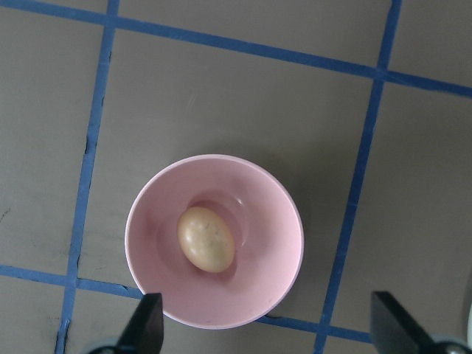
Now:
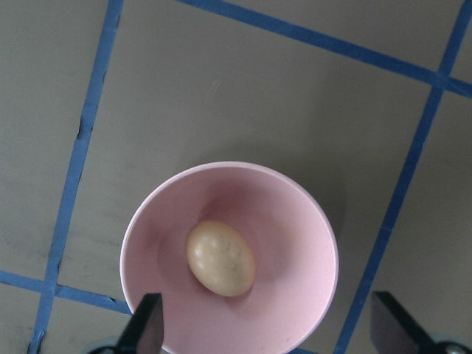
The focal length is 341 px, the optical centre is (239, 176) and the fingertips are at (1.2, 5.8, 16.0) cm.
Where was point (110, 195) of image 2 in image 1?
[115, 197]
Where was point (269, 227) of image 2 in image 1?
[246, 210]
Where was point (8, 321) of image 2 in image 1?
[39, 314]
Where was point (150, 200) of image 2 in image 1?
[143, 194]
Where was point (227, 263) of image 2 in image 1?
[211, 243]
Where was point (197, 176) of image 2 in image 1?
[180, 169]
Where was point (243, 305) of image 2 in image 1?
[231, 280]
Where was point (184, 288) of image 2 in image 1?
[181, 270]
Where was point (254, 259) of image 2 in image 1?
[234, 239]
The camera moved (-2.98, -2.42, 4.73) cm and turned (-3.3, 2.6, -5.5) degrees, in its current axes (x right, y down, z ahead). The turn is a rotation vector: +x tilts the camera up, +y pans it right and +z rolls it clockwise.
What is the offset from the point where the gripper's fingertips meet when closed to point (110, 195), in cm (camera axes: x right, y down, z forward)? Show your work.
Match in image 1: (115, 197)
Lens distortion: small
Corrected for the turn = (115, 197) rotated by (3.3, -2.6, 5.5) degrees = (97, 165)
Parallax in y = 165 − 195 = -30 px
Pixels from centre = 165 − 176 = -11 px
Depth = (focal length × move down − pixels from centre × move ahead) / parallax = (341 × (-2.42) − (-11) × 4.73) / (-30) = (-825.22 − (-52.03)) / (-30) = -773.19 / (-30) = 25.8 cm
Right of the camera = (x − centre x) × depth / focal length = (110 − 239) × 25.8 / 341 = -9.8 cm
Down from the camera = (y − centre y) × depth / focal length = (195 − 176) × 25.8 / 341 = 1.4 cm
Offset = (right, down, depth) − fingertips = (-9.8, 1.4, 25.8) − (1.2, 5.8, 16.0) = (-11.0, -4.4, 9.8) cm
Would closing now pinch that exact spot? no
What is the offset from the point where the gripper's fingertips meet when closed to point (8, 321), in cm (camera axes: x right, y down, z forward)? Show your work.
Match in image 1: (39, 314)
Lens distortion: small
Corrected for the turn = (39, 314) rotated by (3.3, -2.6, 5.5) degrees = (10, 275)
Parallax in y = 275 − 321 = -46 px
Pixels from centre = 275 − 176 = 99 px
Depth = (focal length × move down − pixels from centre × move ahead) / parallax = (341 × (-2.42) − 99 × 4.73) / (-46) = (-825.22 − 468.27) / (-46) = -1293.49 / (-46) = 28.1 cm
Right of the camera ≈ -19.2 cm
Down from the camera ≈ 12.0 cm
Offset = (right, down, depth) − fingertips = (-19.2, 12.0, 28.1) − (1.2, 5.8, 16.0) = (-20.4, 6.2, 12.1) cm
Would closing now pinch that exact spot? no
